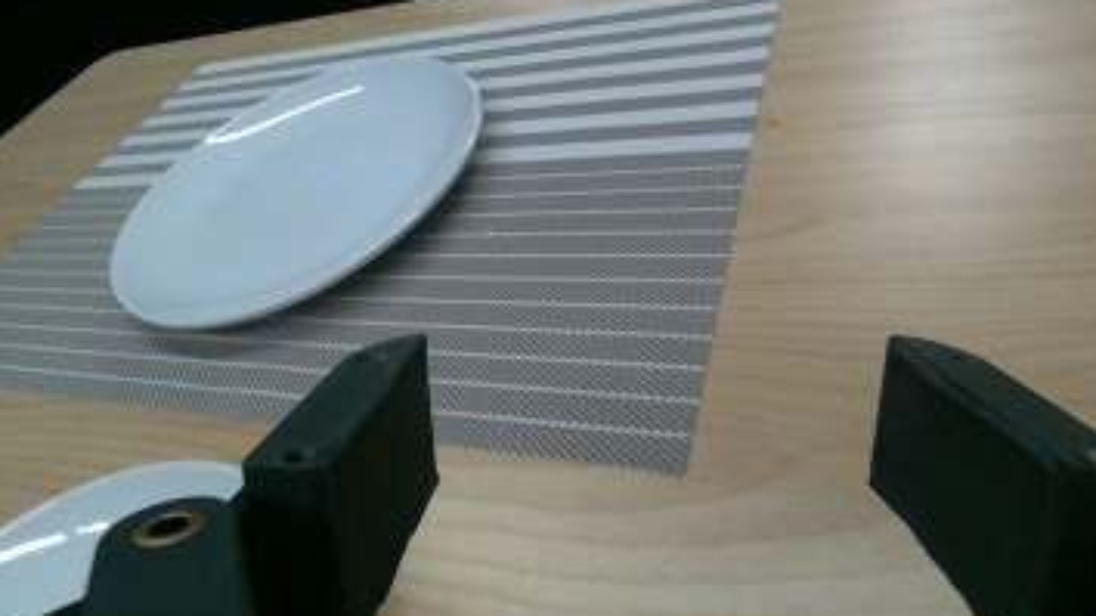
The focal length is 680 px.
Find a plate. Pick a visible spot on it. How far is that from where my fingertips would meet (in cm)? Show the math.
Where the fingertips would meet: at (652, 376), depth ≈ 11.2 cm
Plate: at (323, 171), depth ≈ 37.0 cm
Forward = object depth - fingertip depth = 37.0 - 11.2 = 25.8 cm
Right of the fingertips ≈ -16.1 cm
Down from the fingertips ≈ -9.7 cm
Total distance = √(forward² + right² + down²) = √(25.8² + (-16.1)² + (-9.7)²) = 31.9 cm
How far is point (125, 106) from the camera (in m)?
0.52
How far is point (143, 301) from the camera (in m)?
0.31
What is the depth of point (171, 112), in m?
0.48
